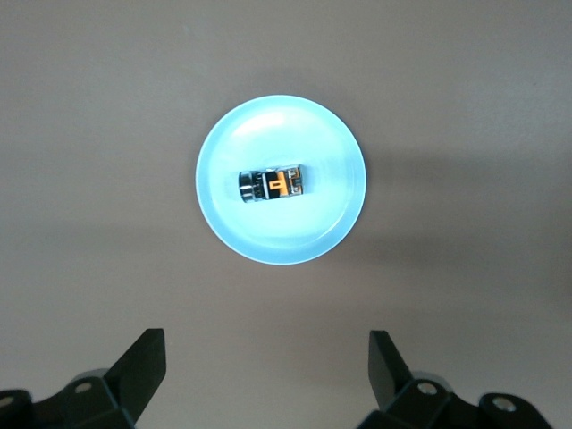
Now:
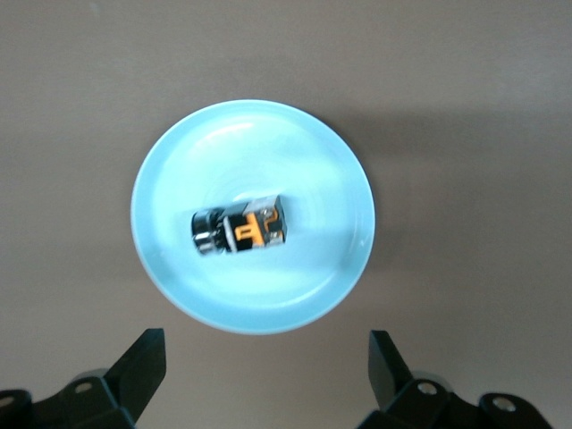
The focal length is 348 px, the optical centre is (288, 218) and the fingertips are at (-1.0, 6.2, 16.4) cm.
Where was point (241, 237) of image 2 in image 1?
[272, 188]
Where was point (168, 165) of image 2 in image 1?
[223, 139]
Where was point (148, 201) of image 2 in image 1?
[208, 163]
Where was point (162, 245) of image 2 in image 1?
[214, 196]
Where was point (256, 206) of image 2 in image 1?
[284, 168]
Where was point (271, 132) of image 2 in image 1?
[298, 120]
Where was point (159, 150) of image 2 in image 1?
[220, 126]
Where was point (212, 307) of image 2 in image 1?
[247, 244]
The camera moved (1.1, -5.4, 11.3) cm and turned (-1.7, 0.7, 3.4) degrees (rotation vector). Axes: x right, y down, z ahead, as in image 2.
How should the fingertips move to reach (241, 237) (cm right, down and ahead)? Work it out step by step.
Same point in image 1: (272, 188)
Lens distortion: small
With the camera's turn undone = (272, 188) rotated by (1.7, -0.7, -3.4) degrees = (266, 179)
Shift in y = 179 - 237 = -58 px
Pixels from centre = 179 - 218 = -39 px
Depth = (focal length * move down - pixels from centre * move ahead) / shift = (348 * (-5.4) - (-39) * 11.3) / (-58) = (-1879.2 - (-440.7)) / (-58) = -1438.5 / (-58) = 24.8 cm
Right of the camera = (x - centre x) * depth / focal length = (241 - 288) * 24.8 / 348 = -3.3 cm
Down from the camera = (y - centre y) * depth / focal length = (237 - 218) * 24.8 / 348 = 1.4 cm
From the fingertips = (right, down, depth) - fingertips = (-3.3, 1.4, 24.8) - (-1.0, 6.2, 16.4) = (-2.3, -4.8, 8.4) cm
If I closed now, would that point be between the fingertips? no
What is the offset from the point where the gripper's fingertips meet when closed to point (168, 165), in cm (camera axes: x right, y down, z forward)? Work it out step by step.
Same point in image 1: (223, 139)
Lens distortion: small
With the camera's turn undone = (223, 139) rotated by (1.7, -0.7, -3.4) degrees = (213, 132)
Shift in x = 213 - 168 = 45 px
Pixels from centre = 213 - 288 = -75 px
Depth = (focal length * move right - pixels from centre * move ahead) / shift = (348 * 1.1 - (-75) * 11.3) / 45 = (382.8 - (-847.5)) / 45 = 1230.3 / 45 = 27.3 cm
Right of the camera = (x - centre x) * depth / focal length = (168 - 288) * 27.3 / 348 = -9.4 cm
Down from the camera = (y - centre y) * depth / focal length = (165 - 218) * 27.3 / 348 = -4.2 cm
From the fingertips = (right, down, depth) - fingertips = (-9.4, -4.2, 27.3) - (-1.0, 6.2, 16.4) = (-8.4, -10.4, 10.9) cm
If I closed now, would that point be between the fingertips? no
